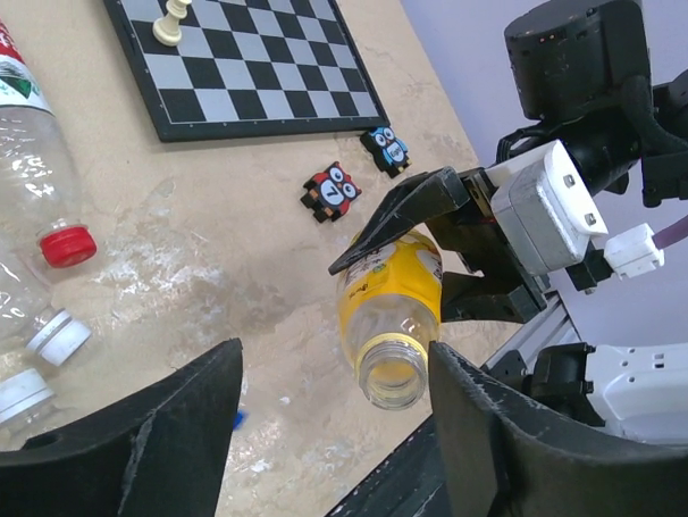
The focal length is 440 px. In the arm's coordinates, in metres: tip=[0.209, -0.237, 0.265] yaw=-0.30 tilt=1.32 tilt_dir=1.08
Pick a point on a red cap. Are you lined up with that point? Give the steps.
Red cap: at (69, 247)
Going straight down, the gripper lands at: (148, 416)
Error right in the image ≈ -0.079 m
Error up in the image ≈ 0.101 m
Image right, in the arm's axes = (cos(yaw), sin(yaw)) = (cos(-0.30), sin(-0.30)) = (0.955, -0.296)
Image up, in the arm's axes = (-sin(yaw), cos(yaw)) = (0.296, 0.955)
Move = error right × image right + error up × image up = -0.079 × (0.955, -0.296) + 0.101 × (0.296, 0.955) = (-0.046, 0.120) m
New position = tip + move = (0.209, -0.237) + (-0.046, 0.120) = (0.163, -0.117) m
Distance to move = √((-0.046)² + 0.120²) = 0.129 m
Lined up (within 0.02 m)? 0.129 ≥ 0.02, so no
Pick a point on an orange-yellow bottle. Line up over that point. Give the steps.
Orange-yellow bottle: at (389, 292)
Going straight down, the gripper lands at: (148, 416)
Error right in the image ≈ 0.054 m
Error up in the image ≈ 0.043 m
Image right, in the arm's axes = (cos(yaw), sin(yaw)) = (cos(-0.30), sin(-0.30)) = (0.955, -0.296)
Image up, in the arm's axes = (-sin(yaw), cos(yaw)) = (0.296, 0.955)
Move = error right × image right + error up × image up = 0.054 × (0.955, -0.296) + 0.043 × (0.296, 0.955) = (0.064, 0.025) m
New position = tip + move = (0.209, -0.237) + (0.064, 0.025) = (0.273, -0.212) m
Distance to move = √(0.064² + 0.025²) = 0.069 m
Lined up before moving (within 0.02 m)? 0.069 ≥ 0.02, so no
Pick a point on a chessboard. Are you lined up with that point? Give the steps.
Chessboard: at (256, 67)
Going straight down, the gripper lands at: (148, 416)
Error right in the image ≈ 0.039 m
Error up in the image ≈ 0.365 m
Image right, in the arm's axes = (cos(yaw), sin(yaw)) = (cos(-0.30), sin(-0.30)) = (0.955, -0.296)
Image up, in the arm's axes = (-sin(yaw), cos(yaw)) = (0.296, 0.955)
Move = error right × image right + error up × image up = 0.039 × (0.955, -0.296) + 0.365 × (0.296, 0.955) = (0.145, 0.337) m
New position = tip + move = (0.209, -0.237) + (0.145, 0.337) = (0.354, 0.100) m
Distance to move = √(0.145² + 0.337²) = 0.367 m
Lined up (within 0.02 m)? 0.367 ≥ 0.02, so no
